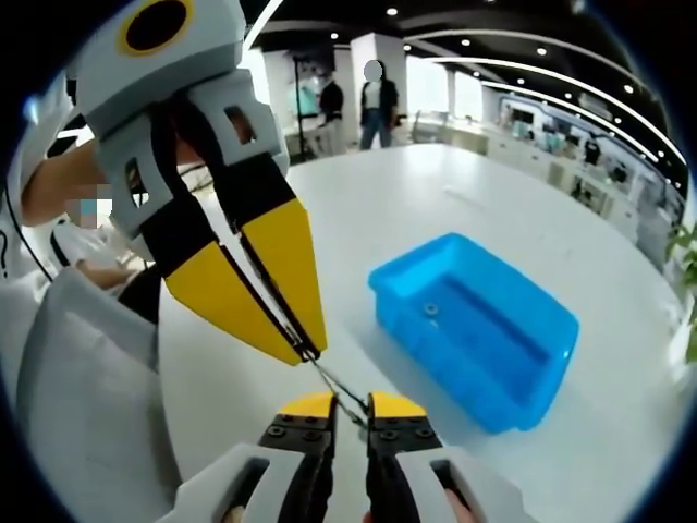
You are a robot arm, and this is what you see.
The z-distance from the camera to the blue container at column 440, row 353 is 6.4 inches.
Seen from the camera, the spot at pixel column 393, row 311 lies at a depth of 7.5 inches.
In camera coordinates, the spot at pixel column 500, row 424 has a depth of 4.5 inches.
